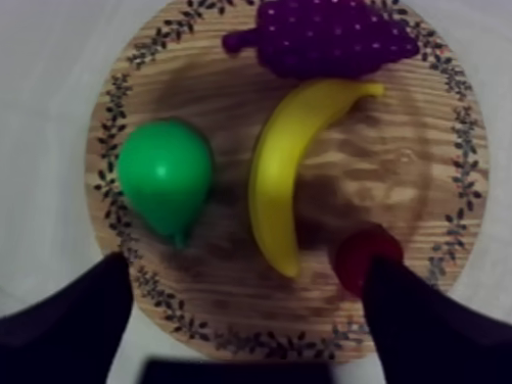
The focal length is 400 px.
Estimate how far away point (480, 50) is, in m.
0.271
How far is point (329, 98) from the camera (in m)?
0.252
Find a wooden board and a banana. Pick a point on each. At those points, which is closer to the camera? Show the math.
Wooden board: pixel (392, 173), depth ≈ 27.7 cm
Banana: pixel (319, 101), depth ≈ 25.1 cm
Depths: 25.1 < 27.7
Closer to the camera: banana
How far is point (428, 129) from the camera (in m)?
0.269
